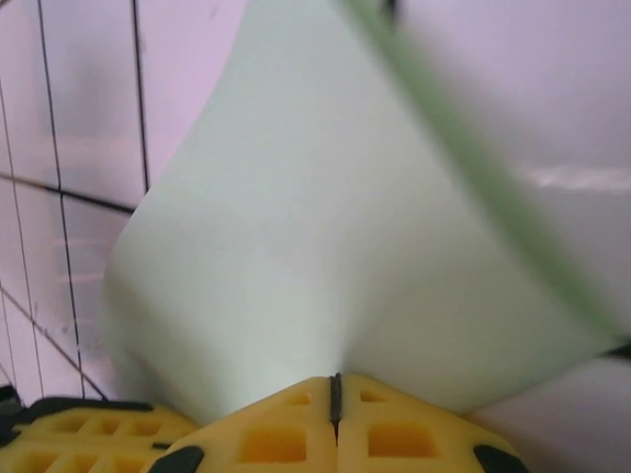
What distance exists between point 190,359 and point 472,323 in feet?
0.343

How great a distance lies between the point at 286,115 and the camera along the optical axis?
3.81 inches

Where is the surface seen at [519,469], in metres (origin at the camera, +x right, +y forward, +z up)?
(0.027, 0.056, -0.031)

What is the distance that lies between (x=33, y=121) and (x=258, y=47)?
0.196 metres

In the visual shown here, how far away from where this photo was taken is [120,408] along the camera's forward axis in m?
0.151

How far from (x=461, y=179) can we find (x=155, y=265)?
0.119 meters

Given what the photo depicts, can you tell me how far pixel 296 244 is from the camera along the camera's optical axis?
0.330 ft

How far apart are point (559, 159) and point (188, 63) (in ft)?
0.331

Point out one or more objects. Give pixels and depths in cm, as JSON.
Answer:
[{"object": "paper", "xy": [328, 258], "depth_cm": 9.4}]

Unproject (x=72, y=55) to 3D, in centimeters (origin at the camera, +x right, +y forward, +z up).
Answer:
(-10.1, 18.3, 7.6)

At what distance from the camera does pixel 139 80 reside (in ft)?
0.472

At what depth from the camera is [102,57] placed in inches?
6.38

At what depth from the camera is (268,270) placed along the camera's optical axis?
10.9 cm

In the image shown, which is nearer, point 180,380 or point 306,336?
point 306,336

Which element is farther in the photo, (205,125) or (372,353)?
(205,125)

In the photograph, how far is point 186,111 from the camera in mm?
126

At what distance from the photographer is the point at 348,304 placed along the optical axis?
3.61 inches
